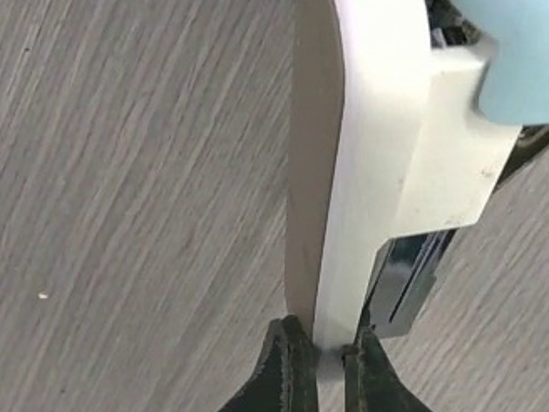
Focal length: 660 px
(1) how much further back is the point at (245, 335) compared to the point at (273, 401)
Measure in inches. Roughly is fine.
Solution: That's about 6 inches.
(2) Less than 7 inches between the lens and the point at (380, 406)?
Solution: Yes.
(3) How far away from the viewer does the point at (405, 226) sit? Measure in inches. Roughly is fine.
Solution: Close to 4 inches.
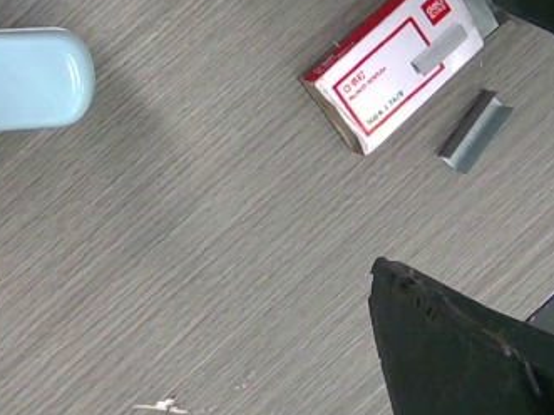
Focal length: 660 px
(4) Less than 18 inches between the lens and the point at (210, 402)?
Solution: Yes.
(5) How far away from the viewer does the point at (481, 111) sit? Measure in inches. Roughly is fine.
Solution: Close to 12 inches.
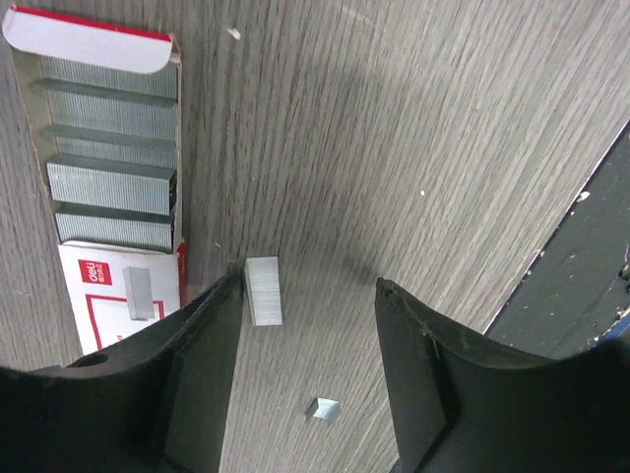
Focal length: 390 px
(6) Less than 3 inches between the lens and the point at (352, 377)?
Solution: No.
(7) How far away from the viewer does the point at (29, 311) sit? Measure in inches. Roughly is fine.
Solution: Close to 6 inches.
